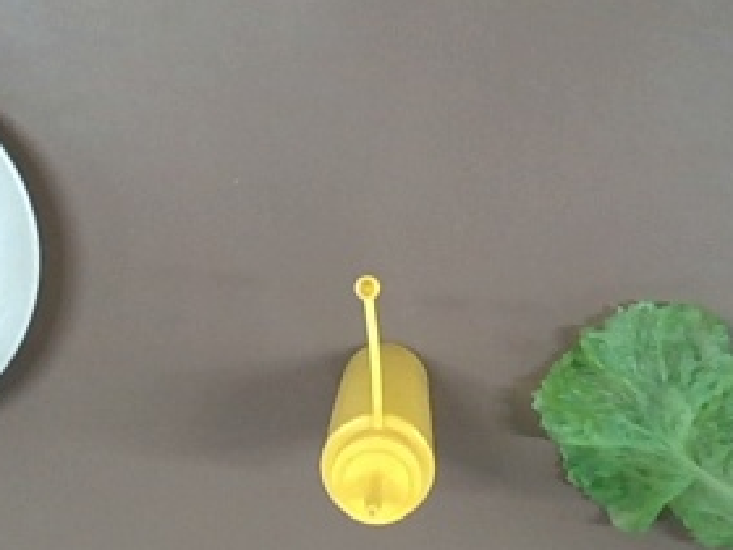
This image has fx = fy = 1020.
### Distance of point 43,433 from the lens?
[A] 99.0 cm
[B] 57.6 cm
[B] 57.6 cm

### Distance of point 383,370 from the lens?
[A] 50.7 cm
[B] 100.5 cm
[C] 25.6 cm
[A] 50.7 cm

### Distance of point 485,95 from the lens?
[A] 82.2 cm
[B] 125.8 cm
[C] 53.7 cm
[C] 53.7 cm

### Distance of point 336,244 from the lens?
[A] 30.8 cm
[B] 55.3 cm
[B] 55.3 cm

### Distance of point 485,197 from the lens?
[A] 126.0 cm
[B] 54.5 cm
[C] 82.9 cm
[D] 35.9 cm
[B] 54.5 cm

